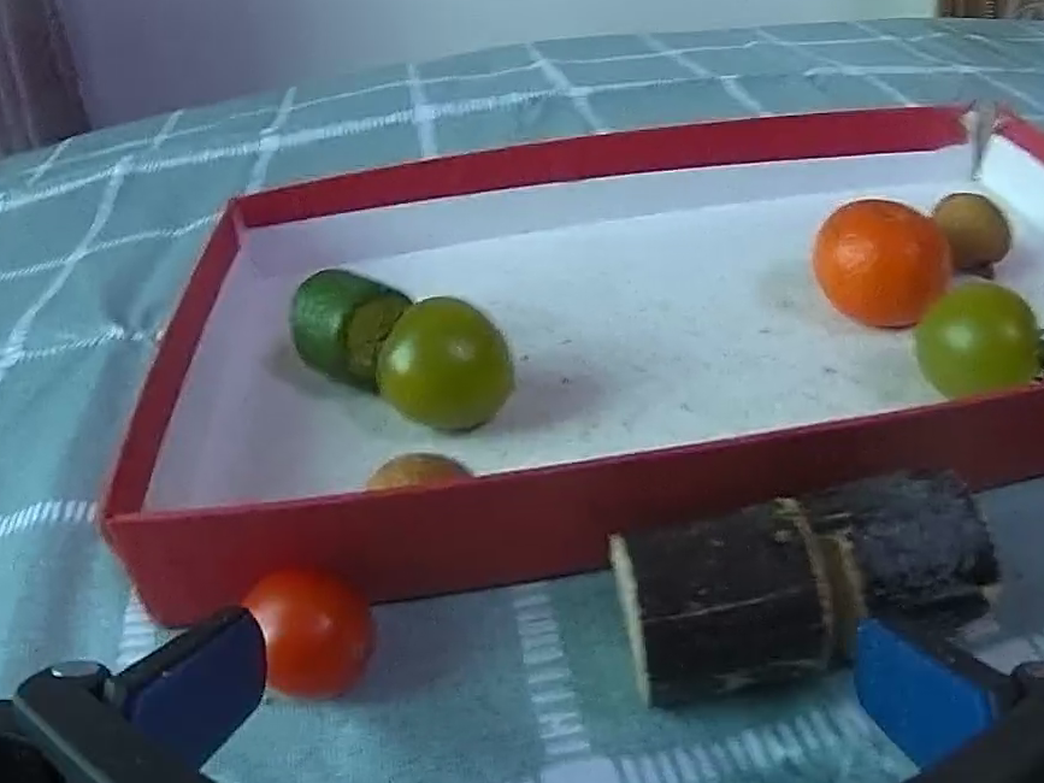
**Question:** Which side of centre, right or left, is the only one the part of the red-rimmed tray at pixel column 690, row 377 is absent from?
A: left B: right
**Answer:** A

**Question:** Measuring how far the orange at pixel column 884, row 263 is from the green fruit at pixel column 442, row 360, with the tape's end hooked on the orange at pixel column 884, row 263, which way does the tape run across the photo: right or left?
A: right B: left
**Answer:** B

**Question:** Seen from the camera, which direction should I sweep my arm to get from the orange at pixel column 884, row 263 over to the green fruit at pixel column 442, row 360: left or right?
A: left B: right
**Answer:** A

